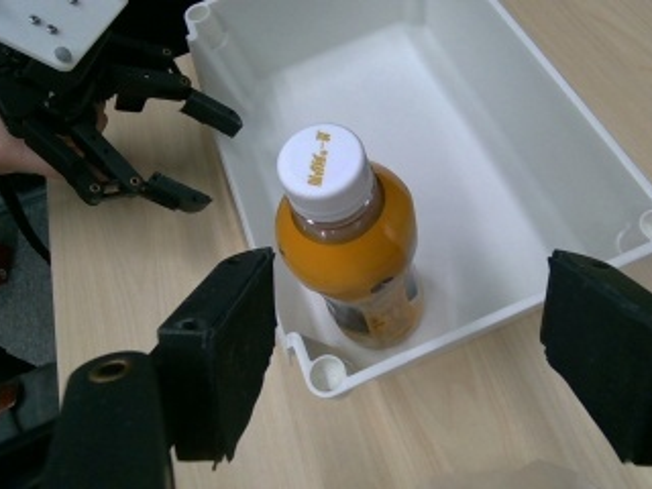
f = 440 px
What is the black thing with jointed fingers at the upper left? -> A mechanical hand
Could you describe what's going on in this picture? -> A plastic bottle of orange-coloured drink stands in the corner of a white tray on a light wooden table. Black gripper jaws reach in from the left and right edges, and a black mechanical hand is at the upper left.
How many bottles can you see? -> Just one
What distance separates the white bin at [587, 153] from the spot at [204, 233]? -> 267 millimeters.
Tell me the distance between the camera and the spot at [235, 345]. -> 77 millimeters.
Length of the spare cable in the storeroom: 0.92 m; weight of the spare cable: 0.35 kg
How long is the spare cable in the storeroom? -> The spare cable in the storeroom is 0.92 m long.
